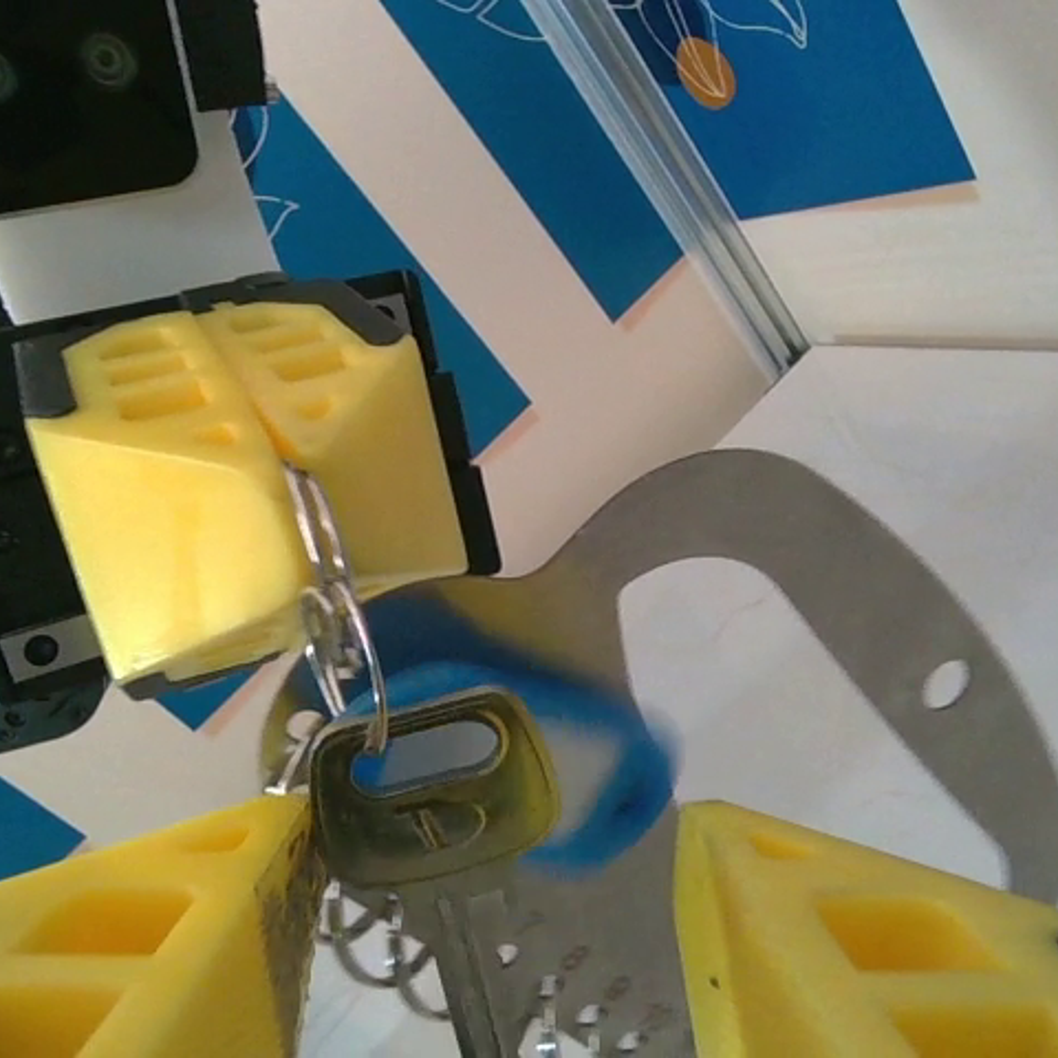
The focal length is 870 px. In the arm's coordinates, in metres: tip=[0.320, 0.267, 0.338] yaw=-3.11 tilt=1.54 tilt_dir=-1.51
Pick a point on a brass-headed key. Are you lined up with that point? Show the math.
Brass-headed key: at (428, 772)
Spot straight below the gripper: (499, 838)
Gap right in the picture: about -0.002 m
Gap up in the picture: about 0.003 m
Picture right, in the arm's axes = (cos(yaw), sin(yaw)) = (cos(-3.11), sin(-3.11)) = (-1.000, -0.032)
Picture up, in the arm's axes = (-sin(yaw), cos(yaw)) = (0.032, -1.000)
Move = gap right * picture right + gap up * picture up = -0.002 * (-1.000, -0.032) + 0.003 * (0.032, -1.000) = (0.002, -0.003) m
Goal = tip + move = (0.320, 0.267) + (0.002, -0.003) = (0.322, 0.264) m
Distance to move = sqrt(0.002^2 + (-0.003)^2) = 0.004 m
Lined up (within 0.02 m)? 0.004 < 0.02, so yes
